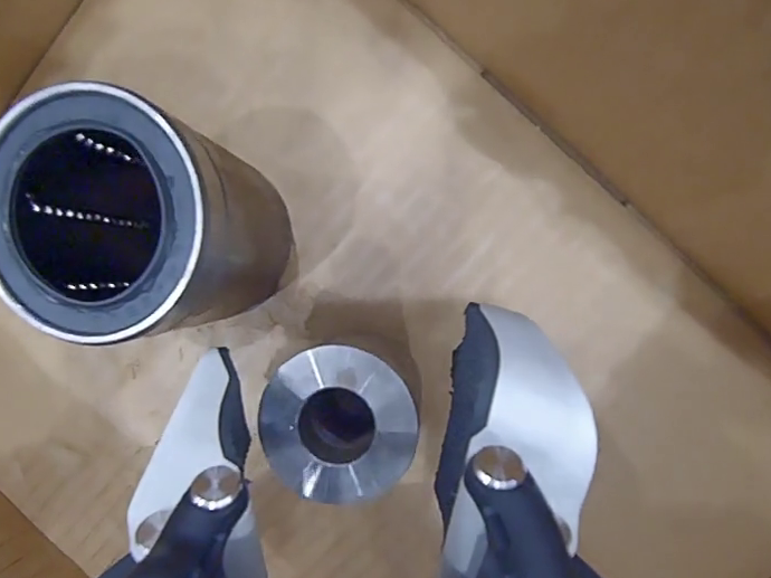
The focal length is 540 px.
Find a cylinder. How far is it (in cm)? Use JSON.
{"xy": [112, 224], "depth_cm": 13.0}
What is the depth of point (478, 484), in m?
0.077
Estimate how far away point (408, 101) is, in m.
0.157
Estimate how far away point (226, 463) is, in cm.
9.2
